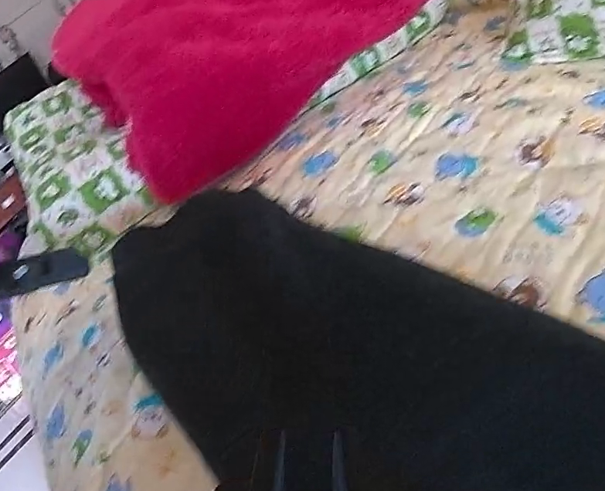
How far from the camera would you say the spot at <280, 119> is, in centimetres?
46.5 cm.
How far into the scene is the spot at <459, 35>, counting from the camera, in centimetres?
47.2 cm.
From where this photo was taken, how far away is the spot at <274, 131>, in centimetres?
46.9 cm.
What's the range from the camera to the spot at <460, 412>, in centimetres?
15.9 cm.
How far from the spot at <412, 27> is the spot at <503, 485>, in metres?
0.502 m.
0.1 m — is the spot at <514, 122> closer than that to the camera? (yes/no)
No.
